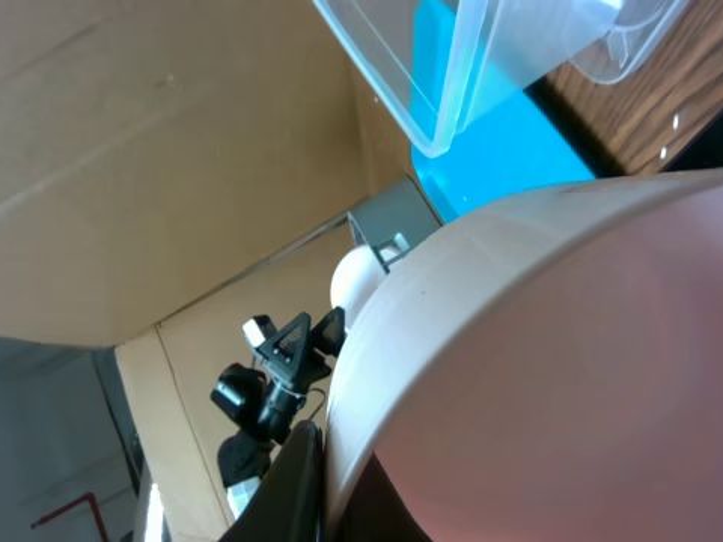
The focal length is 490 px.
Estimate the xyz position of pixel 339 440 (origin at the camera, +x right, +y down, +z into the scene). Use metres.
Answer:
(-0.004, 0.027, 0.077)

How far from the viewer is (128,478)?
2.601 m

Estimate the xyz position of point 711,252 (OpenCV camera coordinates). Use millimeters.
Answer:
(74, -4, 109)

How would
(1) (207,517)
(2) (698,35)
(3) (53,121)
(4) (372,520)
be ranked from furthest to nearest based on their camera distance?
(1) (207,517)
(3) (53,121)
(2) (698,35)
(4) (372,520)

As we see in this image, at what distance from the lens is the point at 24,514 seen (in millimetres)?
2240

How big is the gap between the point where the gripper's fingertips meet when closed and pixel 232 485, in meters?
0.645

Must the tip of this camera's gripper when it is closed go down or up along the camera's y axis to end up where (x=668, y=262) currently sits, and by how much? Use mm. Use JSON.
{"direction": "up", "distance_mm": 36}

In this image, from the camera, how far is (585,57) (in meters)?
0.261

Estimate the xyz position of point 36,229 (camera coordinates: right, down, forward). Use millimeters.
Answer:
(-424, -54, 605)

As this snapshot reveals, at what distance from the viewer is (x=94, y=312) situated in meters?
0.846

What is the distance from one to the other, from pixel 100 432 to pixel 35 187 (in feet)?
8.355

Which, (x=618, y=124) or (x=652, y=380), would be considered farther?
(x=618, y=124)

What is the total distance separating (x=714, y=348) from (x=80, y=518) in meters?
3.106

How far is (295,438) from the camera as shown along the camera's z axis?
3.32 inches

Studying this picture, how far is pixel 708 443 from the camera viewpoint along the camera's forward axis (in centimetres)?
13.1

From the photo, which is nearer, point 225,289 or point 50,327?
point 50,327

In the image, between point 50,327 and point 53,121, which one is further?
point 50,327

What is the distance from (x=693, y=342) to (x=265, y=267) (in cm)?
105.6

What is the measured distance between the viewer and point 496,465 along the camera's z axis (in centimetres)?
13.7

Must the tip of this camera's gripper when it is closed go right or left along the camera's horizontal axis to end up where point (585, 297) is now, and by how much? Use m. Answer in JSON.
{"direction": "right", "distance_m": 0.061}

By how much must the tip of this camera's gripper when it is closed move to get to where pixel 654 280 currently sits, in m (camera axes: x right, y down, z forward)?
(0.076, -0.032, 0.025)

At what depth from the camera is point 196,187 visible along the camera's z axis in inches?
28.52

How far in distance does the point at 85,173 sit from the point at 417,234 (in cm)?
44.3

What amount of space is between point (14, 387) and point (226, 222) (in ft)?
7.978

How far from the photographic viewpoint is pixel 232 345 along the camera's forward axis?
111.5cm

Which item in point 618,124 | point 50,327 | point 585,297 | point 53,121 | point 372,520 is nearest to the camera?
point 372,520

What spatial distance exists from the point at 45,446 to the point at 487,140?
2980 millimetres
